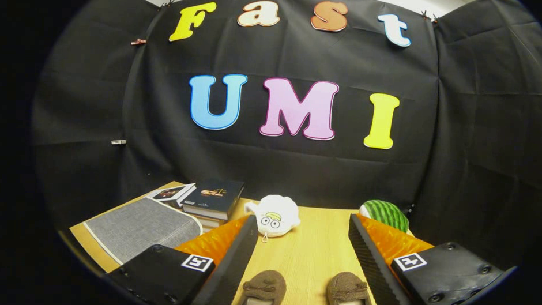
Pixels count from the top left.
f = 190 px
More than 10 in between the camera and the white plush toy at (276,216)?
Yes
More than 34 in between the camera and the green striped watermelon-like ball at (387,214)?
No
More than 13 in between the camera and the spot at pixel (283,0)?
Yes
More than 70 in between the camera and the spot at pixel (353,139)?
No
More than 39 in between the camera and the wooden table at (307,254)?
No
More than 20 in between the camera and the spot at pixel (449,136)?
Yes
